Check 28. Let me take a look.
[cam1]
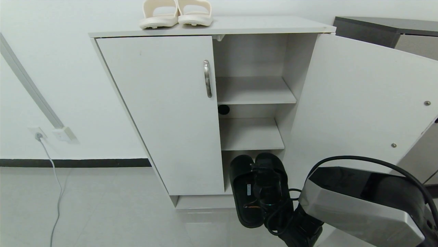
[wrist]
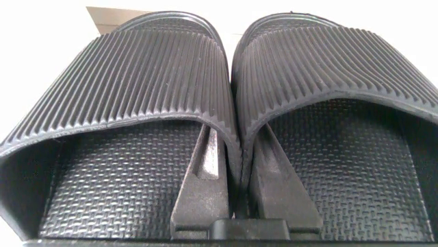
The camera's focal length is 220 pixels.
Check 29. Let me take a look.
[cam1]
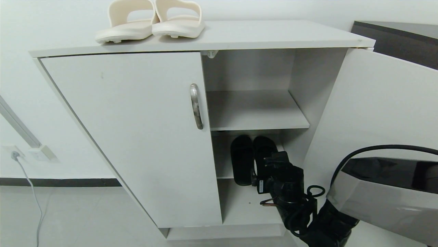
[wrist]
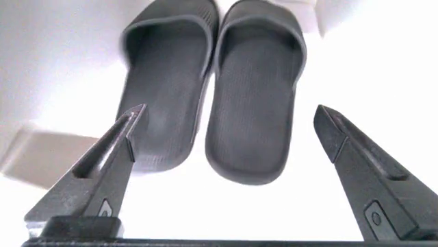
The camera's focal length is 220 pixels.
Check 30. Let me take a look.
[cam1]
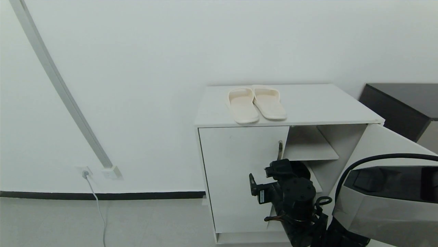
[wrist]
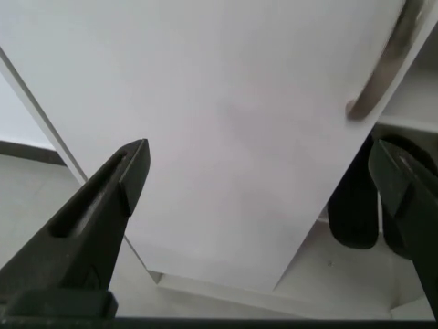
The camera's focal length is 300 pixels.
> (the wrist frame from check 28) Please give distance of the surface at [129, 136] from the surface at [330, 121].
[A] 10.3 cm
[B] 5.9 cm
[A] 10.3 cm
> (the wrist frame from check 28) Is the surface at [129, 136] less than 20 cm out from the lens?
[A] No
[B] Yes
[B] Yes
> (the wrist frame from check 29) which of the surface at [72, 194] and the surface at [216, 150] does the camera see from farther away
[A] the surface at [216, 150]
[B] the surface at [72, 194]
[A] the surface at [216, 150]
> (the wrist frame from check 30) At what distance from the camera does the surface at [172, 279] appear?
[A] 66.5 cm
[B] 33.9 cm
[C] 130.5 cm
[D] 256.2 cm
[A] 66.5 cm
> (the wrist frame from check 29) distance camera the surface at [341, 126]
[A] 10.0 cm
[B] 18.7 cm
[A] 10.0 cm
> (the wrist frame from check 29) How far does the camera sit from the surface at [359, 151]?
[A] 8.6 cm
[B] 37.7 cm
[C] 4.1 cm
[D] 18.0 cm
[A] 8.6 cm
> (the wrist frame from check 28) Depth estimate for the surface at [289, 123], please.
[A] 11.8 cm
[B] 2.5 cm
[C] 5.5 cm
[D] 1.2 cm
[A] 11.8 cm
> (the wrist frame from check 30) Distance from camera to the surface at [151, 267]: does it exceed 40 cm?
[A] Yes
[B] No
[A] Yes
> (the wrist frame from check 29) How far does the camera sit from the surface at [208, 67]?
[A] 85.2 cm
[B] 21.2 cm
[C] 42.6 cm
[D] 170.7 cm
[B] 21.2 cm
